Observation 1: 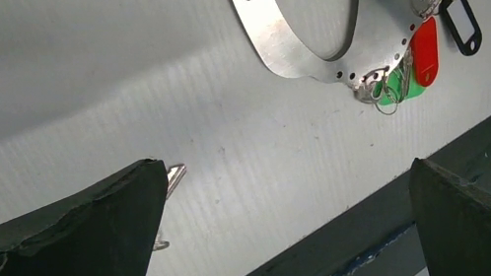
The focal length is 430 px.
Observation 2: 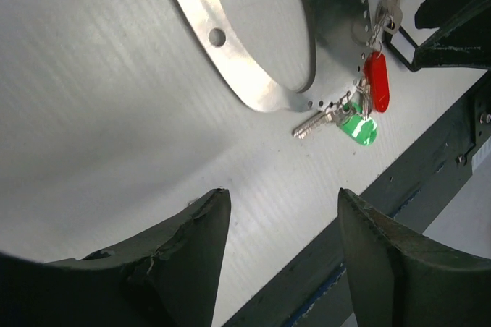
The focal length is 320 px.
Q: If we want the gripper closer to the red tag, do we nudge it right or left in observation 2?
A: right
